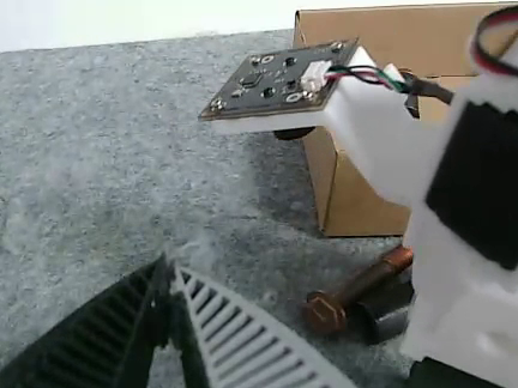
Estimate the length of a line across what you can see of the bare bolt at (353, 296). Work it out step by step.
Real size: about 5.1 cm
Edges: (305, 322), (406, 268)
Apparent size = sqrt((406 - 305)^2 + (322 - 268)^2) = 115 px
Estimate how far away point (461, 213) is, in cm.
14.0
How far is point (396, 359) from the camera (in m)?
0.21
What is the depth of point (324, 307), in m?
0.21
